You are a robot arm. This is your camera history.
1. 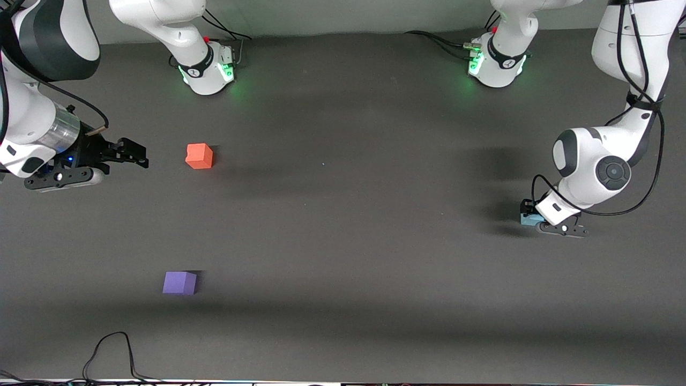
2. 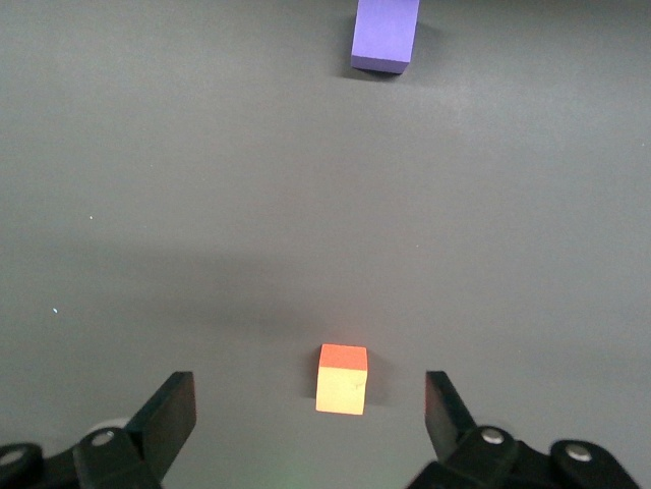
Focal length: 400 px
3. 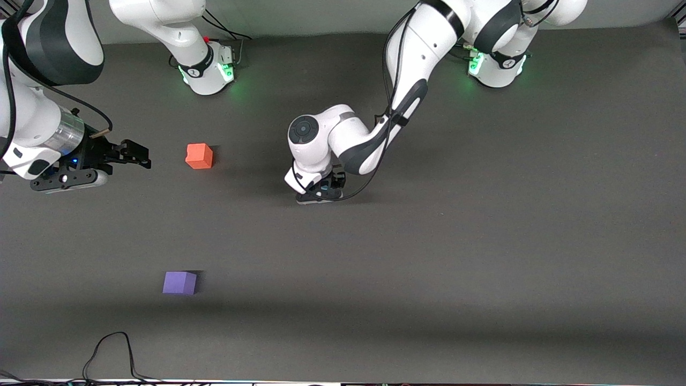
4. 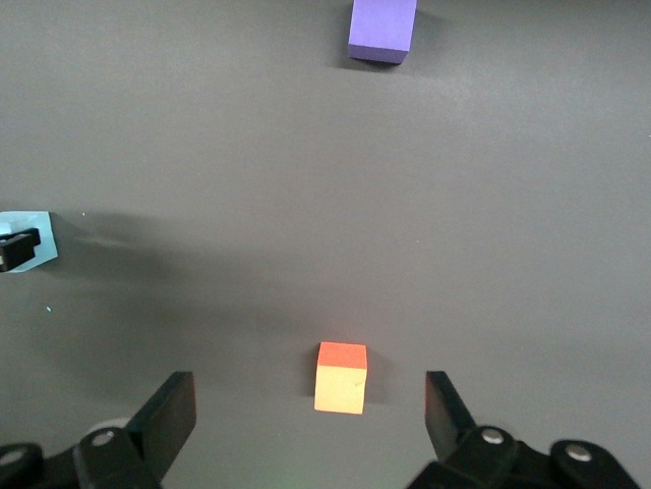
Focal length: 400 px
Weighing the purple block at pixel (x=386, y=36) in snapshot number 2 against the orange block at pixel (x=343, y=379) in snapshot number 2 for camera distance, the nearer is the purple block.
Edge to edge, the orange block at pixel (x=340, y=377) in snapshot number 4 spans 6.1 centimeters.
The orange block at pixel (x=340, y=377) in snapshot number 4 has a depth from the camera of 47.0 centimeters.
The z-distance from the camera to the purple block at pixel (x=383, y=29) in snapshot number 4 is 38.6 centimeters.
